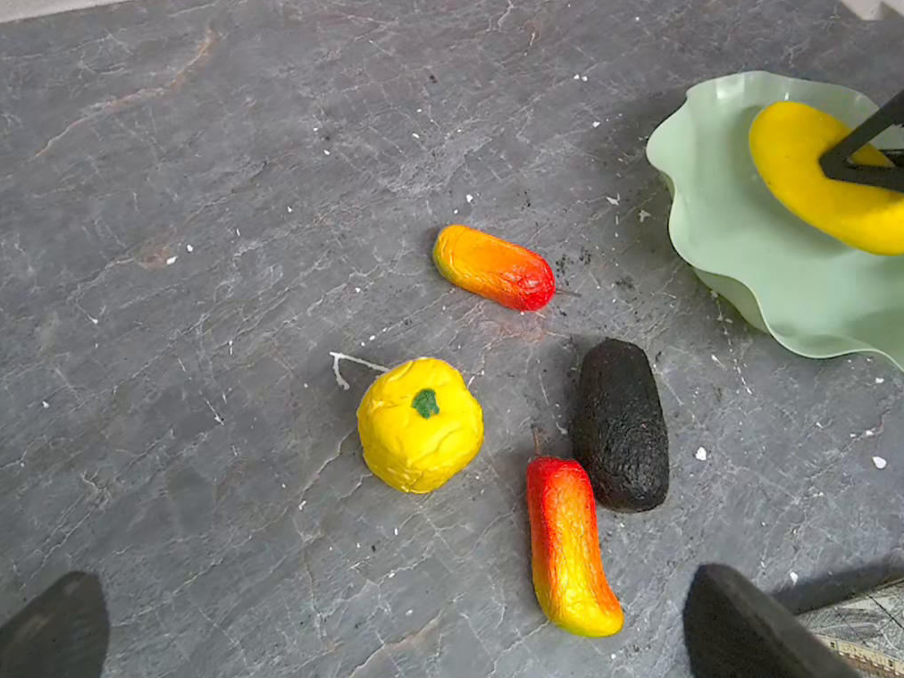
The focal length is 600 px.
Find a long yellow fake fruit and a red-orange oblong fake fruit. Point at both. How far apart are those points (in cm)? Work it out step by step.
Long yellow fake fruit: at (866, 215), depth ≈ 38.9 cm
Red-orange oblong fake fruit: at (573, 591), depth ≈ 29.3 cm
Difference across the image ≈ 28.2 cm
Depth difference = 38.9 − 29.3 = 9.6 cm
Total distance = √(difference across the image² + depth difference²) = √(28.2² + 9.6²) = 29.8 cm
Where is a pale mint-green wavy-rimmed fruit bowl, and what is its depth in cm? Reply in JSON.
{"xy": [836, 301], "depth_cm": 41.5}
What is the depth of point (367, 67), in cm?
50.7
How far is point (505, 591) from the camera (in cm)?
31.5
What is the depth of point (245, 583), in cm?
30.8
